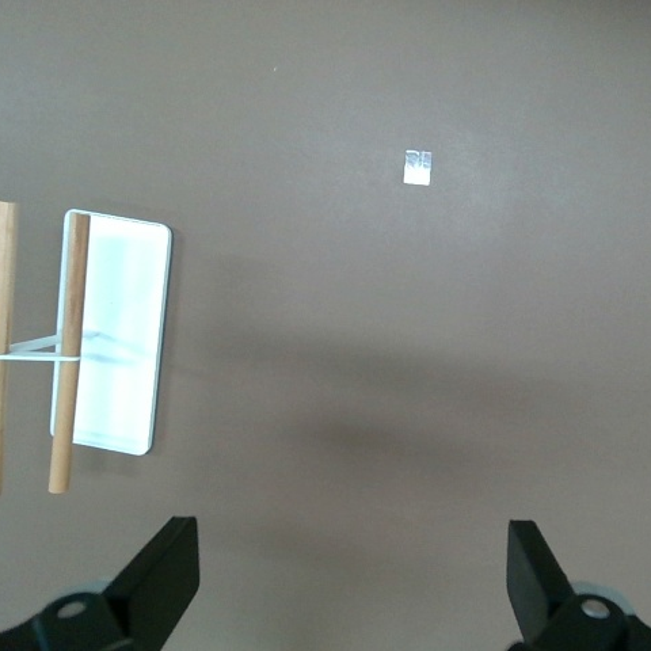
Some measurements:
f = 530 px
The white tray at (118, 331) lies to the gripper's left.
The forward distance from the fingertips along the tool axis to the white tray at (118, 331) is 0.36 m.
